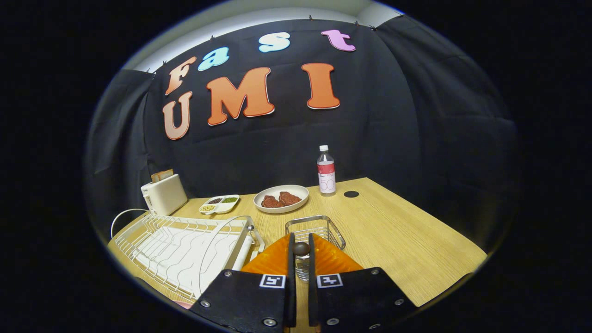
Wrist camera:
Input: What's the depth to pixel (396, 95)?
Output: Roughly 56 cm
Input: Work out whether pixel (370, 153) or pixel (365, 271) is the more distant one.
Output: Pixel (370, 153)
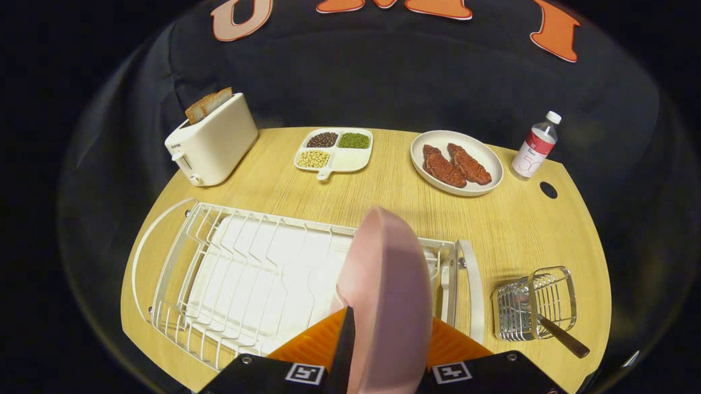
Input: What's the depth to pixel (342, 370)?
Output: Roughly 6 cm
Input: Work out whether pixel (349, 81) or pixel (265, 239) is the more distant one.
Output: Pixel (349, 81)
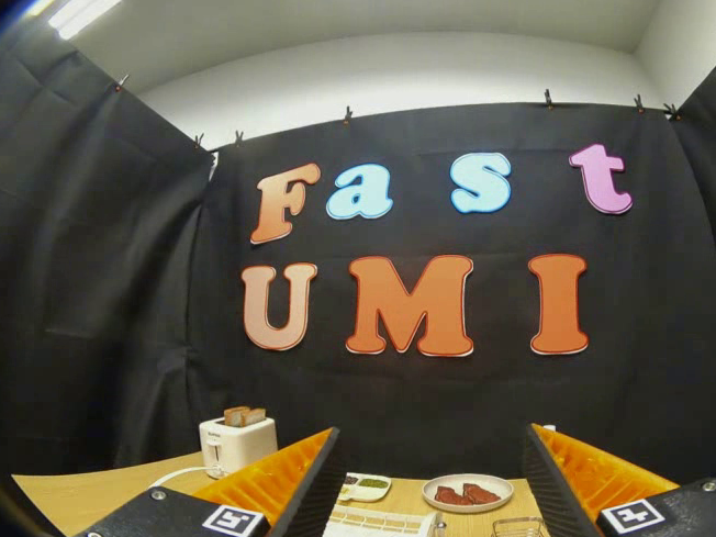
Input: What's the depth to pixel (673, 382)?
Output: Roughly 60 cm
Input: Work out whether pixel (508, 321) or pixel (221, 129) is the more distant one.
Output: Pixel (221, 129)
